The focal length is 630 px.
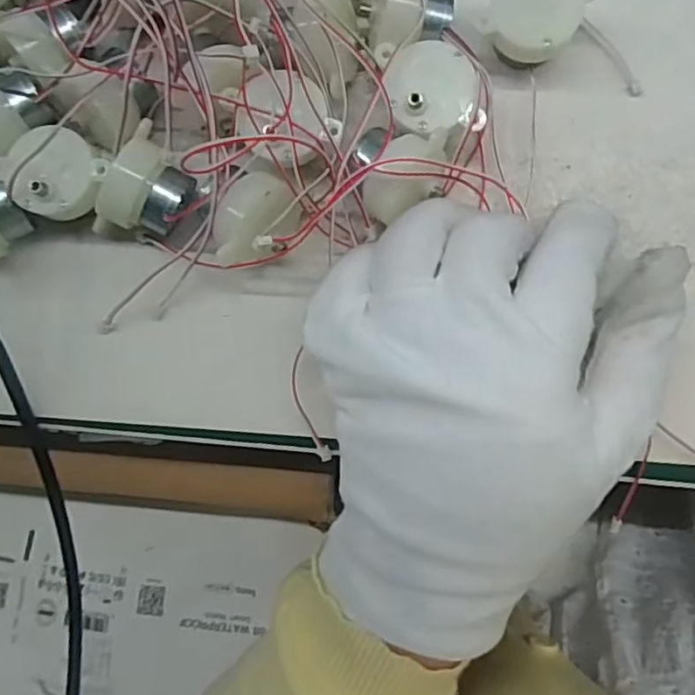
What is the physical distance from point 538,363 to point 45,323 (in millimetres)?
183

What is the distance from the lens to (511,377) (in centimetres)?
17.5

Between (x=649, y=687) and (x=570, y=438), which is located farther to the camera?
(x=649, y=687)

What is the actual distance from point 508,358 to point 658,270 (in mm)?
53

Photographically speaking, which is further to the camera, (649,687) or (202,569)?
(202,569)

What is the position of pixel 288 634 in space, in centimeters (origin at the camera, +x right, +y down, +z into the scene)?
(-2.0, 9.6, 22.7)

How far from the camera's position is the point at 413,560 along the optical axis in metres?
0.193

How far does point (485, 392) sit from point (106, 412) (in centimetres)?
14.9

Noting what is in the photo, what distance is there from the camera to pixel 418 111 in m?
0.209

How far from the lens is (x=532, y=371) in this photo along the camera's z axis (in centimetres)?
17.6

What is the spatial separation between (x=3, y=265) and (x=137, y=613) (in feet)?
0.759

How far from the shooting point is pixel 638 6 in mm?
224

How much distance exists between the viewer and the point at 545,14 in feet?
0.674

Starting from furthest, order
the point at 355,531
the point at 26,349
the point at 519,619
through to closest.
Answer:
the point at 519,619 > the point at 26,349 > the point at 355,531

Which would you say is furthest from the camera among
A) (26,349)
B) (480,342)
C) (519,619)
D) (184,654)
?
(184,654)

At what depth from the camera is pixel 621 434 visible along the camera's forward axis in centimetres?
19.0

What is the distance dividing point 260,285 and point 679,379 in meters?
0.155

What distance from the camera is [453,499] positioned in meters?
0.182

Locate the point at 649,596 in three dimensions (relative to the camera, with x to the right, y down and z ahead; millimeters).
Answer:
(145, 117, 312)

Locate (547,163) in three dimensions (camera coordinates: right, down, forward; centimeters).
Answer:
(7.6, -7.0, 22.8)

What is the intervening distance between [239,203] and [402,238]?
2.20 inches

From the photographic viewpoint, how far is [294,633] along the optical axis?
226 mm

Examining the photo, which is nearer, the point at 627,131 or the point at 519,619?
the point at 627,131
